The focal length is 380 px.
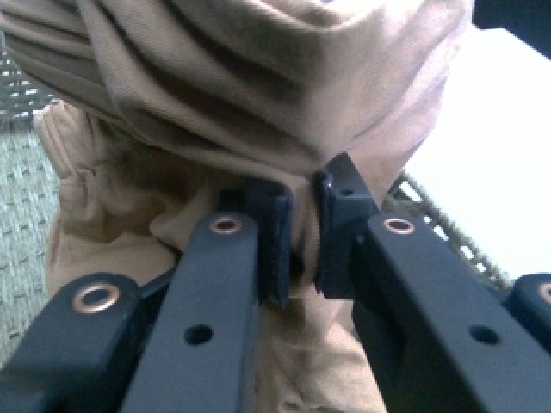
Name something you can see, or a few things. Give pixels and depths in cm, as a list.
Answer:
- tan cloth (245, 88): 8.5 cm

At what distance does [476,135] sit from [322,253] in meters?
0.438

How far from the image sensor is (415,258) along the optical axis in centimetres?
7.1

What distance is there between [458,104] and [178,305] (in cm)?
51.9

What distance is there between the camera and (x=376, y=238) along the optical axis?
78mm

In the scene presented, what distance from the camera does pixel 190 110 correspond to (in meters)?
0.088

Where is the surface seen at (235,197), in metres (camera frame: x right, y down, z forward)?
(-0.011, -0.003, 0.100)

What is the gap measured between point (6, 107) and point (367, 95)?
0.312 metres

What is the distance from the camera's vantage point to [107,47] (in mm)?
83

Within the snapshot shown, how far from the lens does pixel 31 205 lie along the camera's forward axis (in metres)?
0.257

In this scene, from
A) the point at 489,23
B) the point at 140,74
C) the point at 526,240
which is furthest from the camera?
the point at 489,23

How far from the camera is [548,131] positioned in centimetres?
50.3

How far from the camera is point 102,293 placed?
6.4cm

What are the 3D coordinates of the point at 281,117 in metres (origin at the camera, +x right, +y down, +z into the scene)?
(0.001, -0.021, 0.088)

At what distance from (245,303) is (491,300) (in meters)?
0.040

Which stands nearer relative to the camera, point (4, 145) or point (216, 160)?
point (216, 160)

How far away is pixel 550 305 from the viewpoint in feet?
0.203
